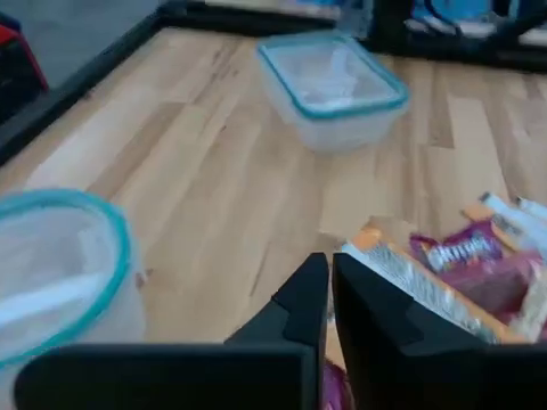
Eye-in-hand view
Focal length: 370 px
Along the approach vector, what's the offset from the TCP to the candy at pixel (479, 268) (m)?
0.168

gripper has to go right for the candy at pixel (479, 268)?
Yep.

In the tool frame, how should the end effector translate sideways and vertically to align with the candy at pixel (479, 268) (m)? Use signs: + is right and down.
(0.136, 0.092)

